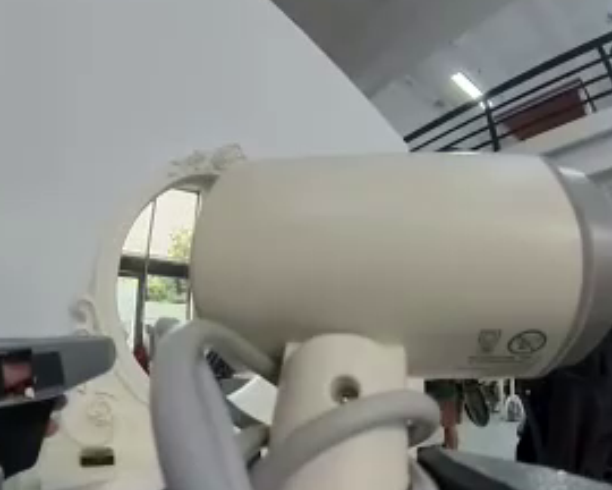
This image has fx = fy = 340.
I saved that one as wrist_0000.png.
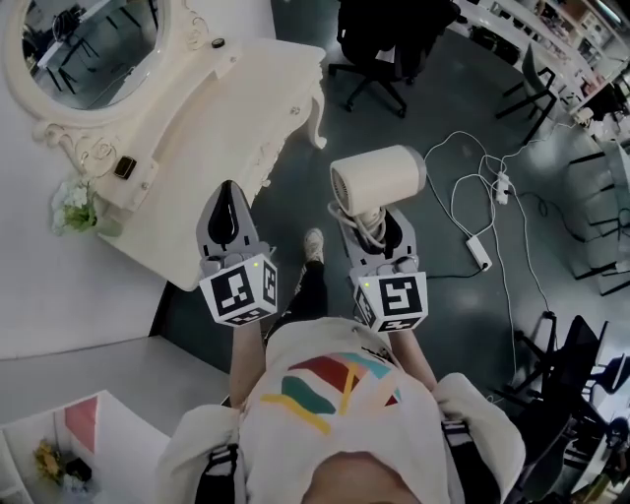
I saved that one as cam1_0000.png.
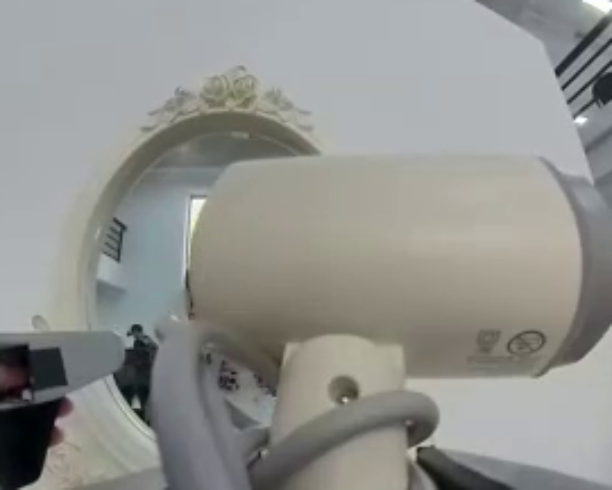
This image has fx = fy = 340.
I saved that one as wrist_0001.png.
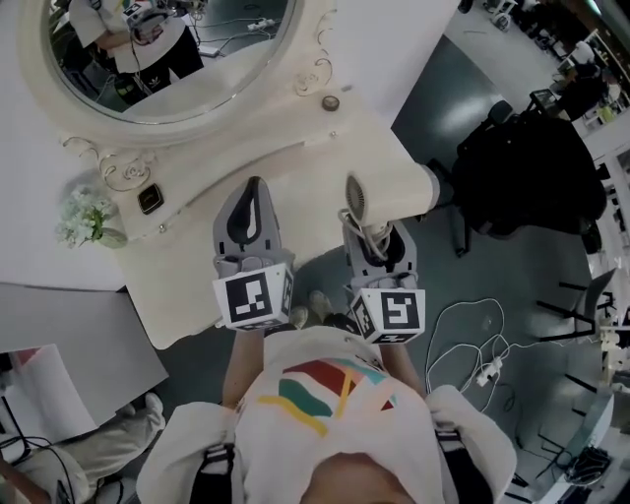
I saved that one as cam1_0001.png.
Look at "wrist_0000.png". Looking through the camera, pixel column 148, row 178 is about 0.801 metres away.
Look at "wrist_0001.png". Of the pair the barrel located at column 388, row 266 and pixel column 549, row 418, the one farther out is pixel column 549, row 418.
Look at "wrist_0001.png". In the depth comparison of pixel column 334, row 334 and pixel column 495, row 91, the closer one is pixel column 334, row 334.
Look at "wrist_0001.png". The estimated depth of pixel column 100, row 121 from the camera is 0.589 metres.
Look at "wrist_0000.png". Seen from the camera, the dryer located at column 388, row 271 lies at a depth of 0.092 metres.
